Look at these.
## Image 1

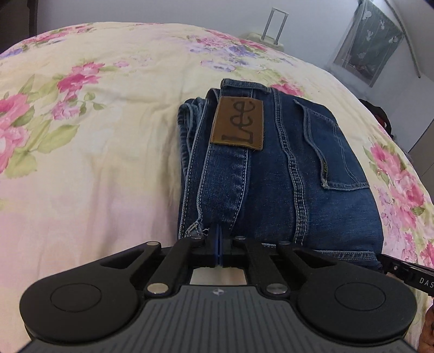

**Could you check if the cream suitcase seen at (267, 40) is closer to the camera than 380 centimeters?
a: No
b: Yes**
b

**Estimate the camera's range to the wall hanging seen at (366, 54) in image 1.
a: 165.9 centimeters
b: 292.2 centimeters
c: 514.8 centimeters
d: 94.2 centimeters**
a

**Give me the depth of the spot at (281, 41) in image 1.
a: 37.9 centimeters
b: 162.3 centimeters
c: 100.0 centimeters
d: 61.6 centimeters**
b

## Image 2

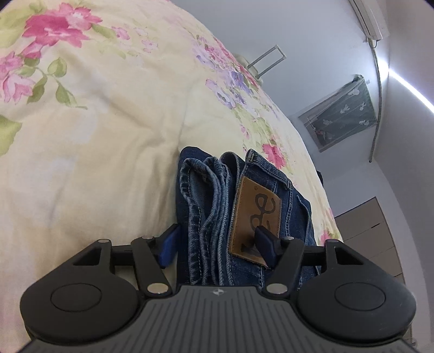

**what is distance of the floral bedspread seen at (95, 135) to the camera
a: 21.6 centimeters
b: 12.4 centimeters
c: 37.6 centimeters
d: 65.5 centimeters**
b

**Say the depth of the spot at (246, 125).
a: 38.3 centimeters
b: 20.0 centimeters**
a

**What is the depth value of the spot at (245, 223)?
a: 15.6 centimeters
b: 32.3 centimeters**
a

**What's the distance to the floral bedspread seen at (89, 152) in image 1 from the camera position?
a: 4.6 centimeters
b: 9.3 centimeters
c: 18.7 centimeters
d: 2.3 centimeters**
c

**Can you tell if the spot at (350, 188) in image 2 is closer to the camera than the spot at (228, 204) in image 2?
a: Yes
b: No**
b

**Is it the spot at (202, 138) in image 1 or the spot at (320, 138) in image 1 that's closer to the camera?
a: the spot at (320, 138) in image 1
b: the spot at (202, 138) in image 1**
b

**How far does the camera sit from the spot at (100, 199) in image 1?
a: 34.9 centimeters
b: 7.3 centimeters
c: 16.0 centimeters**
c

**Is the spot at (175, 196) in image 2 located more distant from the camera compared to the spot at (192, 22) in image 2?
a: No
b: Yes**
a

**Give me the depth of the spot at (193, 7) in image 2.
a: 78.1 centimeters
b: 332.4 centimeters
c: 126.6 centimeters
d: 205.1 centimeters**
c

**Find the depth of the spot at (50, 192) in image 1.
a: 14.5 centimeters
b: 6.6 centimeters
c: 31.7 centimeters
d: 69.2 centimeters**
a

